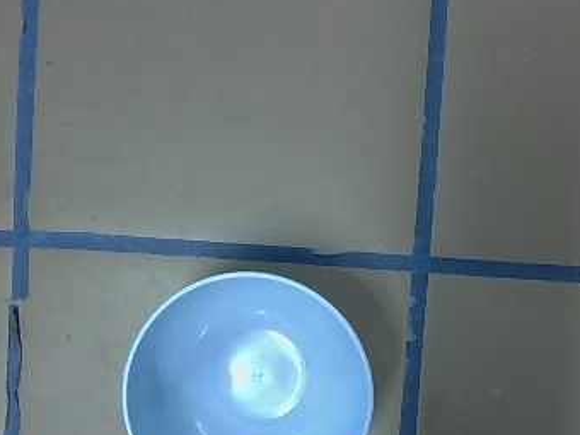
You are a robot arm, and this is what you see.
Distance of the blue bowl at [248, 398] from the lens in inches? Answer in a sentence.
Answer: The blue bowl at [248, 398] is at a depth of 18.8 inches.
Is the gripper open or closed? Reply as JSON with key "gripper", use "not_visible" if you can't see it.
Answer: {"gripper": "not_visible"}
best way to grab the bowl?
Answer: Pinch it by the rim
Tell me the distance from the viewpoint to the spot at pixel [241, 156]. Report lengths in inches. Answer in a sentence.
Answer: The distance between the camera and the spot at pixel [241, 156] comes out to 18.9 inches.
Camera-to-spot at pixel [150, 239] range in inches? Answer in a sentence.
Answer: In this image, the depth of the spot at pixel [150, 239] is roughly 19.2 inches.
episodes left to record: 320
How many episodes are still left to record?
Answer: There are 320 episodes left to record.
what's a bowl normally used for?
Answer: Holding food
